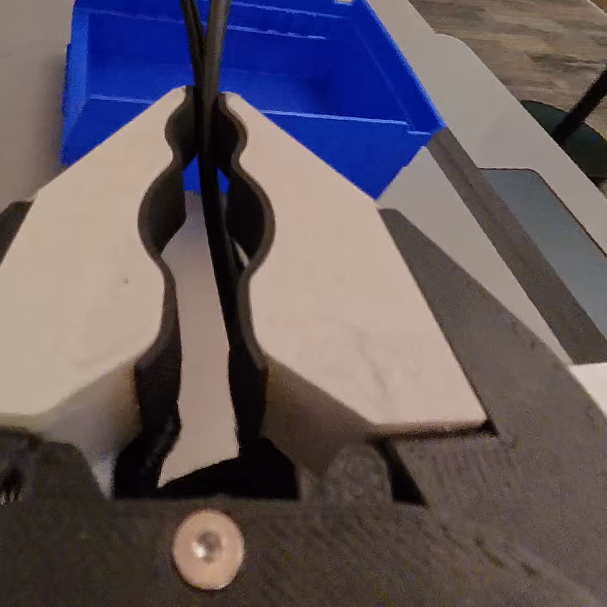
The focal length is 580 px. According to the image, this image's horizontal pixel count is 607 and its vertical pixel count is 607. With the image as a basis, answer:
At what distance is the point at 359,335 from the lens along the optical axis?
0.079 metres

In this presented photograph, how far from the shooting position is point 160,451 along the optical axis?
353mm

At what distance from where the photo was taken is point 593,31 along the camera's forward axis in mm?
2802

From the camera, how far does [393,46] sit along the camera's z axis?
1.683 ft

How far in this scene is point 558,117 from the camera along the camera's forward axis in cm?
203.7

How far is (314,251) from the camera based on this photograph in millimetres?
89
